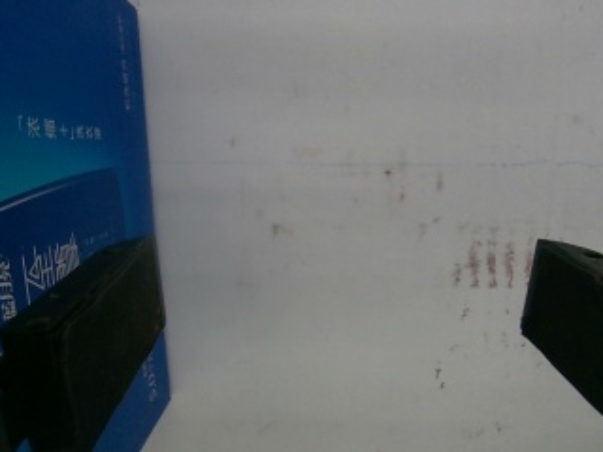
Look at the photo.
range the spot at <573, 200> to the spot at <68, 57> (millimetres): 277
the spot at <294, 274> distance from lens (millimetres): 260
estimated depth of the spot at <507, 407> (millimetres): 275
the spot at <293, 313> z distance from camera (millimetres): 265
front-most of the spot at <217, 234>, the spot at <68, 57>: spot at <68, 57>
